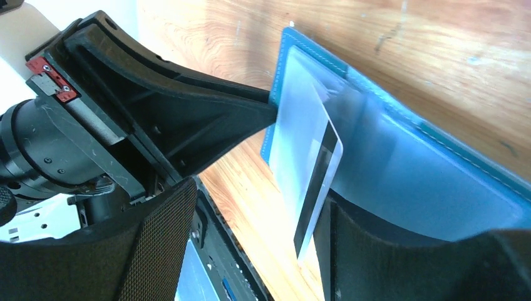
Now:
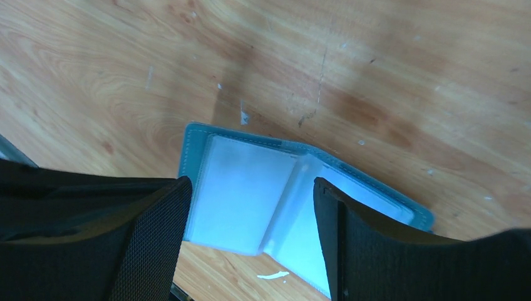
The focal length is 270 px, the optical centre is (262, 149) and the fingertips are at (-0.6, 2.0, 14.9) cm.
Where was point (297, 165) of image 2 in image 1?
[361, 114]
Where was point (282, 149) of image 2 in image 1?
[347, 82]
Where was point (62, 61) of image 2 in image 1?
[187, 37]
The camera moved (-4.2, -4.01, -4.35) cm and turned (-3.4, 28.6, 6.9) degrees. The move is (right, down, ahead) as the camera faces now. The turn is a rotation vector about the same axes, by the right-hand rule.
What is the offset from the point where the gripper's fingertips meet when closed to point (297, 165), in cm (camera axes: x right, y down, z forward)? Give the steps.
In image 1: (361, 114)
Lens distortion: small
Without the rotation = (361, 114) rotated by (3.4, -28.6, -6.9) degrees = (217, 96)
Parallax in x = 217 - 297 = -80 px
Pixels from centre = 217 - 262 = -45 px
Depth = (focal length * move right - pixels from centre * move ahead) / parallax = (270 * (-4.2) - (-45) * (-4.35)) / (-80) = (-1134 - 195.75) / (-80) = -1329.75 / (-80) = 16.6 cm
Right of the camera = (x - centre x) * depth / focal length = (297 - 262) * 16.6 / 270 = 2.2 cm
Down from the camera = (y - centre y) * depth / focal length = (165 - 149) * 16.6 / 270 = 1.0 cm
Offset = (right, down, depth) - fingertips = (2.2, 1.0, 16.6) - (-0.6, 2.0, 14.9) = (2.8, -1.0, 1.7) cm
Between the fingers? no
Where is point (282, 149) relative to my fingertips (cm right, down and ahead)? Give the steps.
In image 1: (347, 82)
Lens distortion: small
Without the rotation = (347, 82) rotated by (3.4, -28.6, -6.9) degrees = (200, 65)
Parallax in y = 65 - 149 = -84 px
Pixels from centre = 65 - 149 = -84 px
Depth = (focal length * move down - pixels from centre * move ahead) / parallax = (270 * (-4.01) - (-84) * (-4.35)) / (-84) = (-1082.7 - 365.4) / (-84) = -1448.1 / (-84) = 17.2 cm
Right of the camera = (x - centre x) * depth / focal length = (282 - 262) * 17.2 / 270 = 1.3 cm
Down from the camera = (y - centre y) * depth / focal length = (149 - 149) * 17.2 / 270 = 0.0 cm
Offset = (right, down, depth) - fingertips = (1.3, 0.0, 17.2) - (-0.6, 2.0, 14.9) = (1.9, -2.0, 2.3) cm
Between the fingers? no
